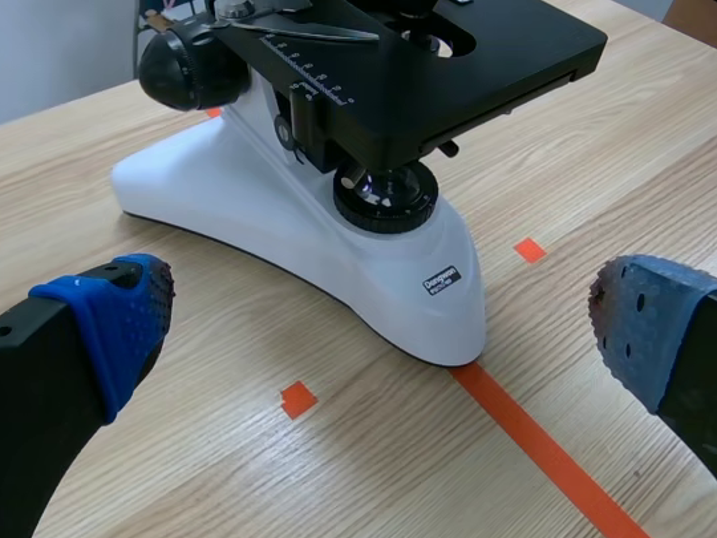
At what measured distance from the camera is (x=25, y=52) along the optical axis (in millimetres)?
1225

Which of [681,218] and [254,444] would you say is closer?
[254,444]

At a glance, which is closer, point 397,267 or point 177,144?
point 397,267

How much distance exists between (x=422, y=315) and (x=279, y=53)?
0.17 m

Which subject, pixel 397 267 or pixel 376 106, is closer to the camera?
pixel 376 106

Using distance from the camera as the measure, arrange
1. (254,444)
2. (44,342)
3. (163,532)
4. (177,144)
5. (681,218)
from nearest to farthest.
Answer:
(44,342) → (163,532) → (254,444) → (177,144) → (681,218)

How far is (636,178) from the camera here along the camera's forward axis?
18.90 inches

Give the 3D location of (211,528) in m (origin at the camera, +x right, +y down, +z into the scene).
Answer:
(-0.079, 0.140, 0.275)

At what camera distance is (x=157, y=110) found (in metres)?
0.51

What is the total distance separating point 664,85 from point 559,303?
0.36 meters

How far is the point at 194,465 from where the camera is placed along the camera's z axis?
295 mm

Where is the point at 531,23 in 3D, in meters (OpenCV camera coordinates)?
(0.081, -0.115, 0.249)

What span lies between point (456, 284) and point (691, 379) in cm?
23.2

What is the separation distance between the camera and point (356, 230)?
323 mm

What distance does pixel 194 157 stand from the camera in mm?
382

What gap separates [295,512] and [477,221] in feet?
0.87

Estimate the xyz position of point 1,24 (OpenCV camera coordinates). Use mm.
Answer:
(-804, -552, 1154)

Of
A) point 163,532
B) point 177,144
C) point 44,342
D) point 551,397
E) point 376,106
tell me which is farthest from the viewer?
point 177,144

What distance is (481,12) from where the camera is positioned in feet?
0.83

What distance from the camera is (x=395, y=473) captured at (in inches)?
11.78

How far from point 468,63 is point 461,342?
6.60 inches

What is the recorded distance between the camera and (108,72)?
4.694ft

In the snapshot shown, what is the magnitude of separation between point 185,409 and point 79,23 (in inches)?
53.73
